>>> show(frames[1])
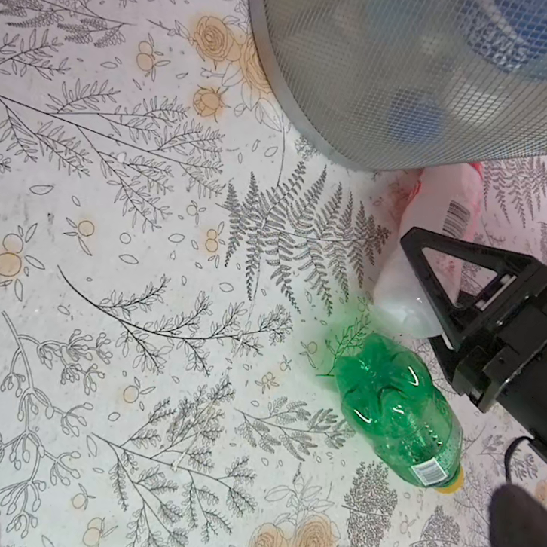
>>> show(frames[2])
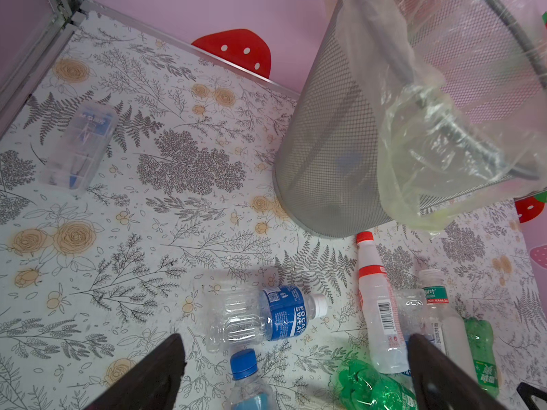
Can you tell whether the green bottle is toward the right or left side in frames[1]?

right

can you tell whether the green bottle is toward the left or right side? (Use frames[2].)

right

